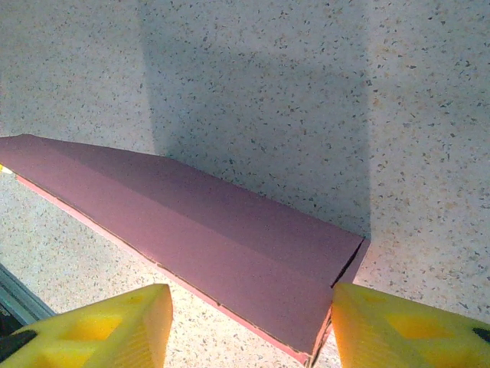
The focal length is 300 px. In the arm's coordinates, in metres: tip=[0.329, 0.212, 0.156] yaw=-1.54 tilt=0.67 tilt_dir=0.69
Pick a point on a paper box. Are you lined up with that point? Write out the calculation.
Paper box: pixel (266, 262)
Where the gripper would land, going straight down: (261, 291)
Offset right in the image ≈ -0.006 m
Offset up in the image ≈ 0.005 m
Image right, in the arm's axes = (cos(yaw), sin(yaw)) = (cos(-1.54), sin(-1.54)) = (0.031, -1.000)
Image up, in the arm's axes = (-sin(yaw), cos(yaw)) = (1.000, 0.031)
Move = offset right × image right + offset up × image up = -0.006 × (0.031, -1.000) + 0.005 × (1.000, 0.031) = (0.005, 0.006) m
New position = tip + move = (0.329, 0.212) + (0.005, 0.006) = (0.334, 0.218) m
Length of the move = √(0.005² + 0.006²) = 0.008 m
Lined up (within 0.02 m)? 0.008 < 0.02, so yes
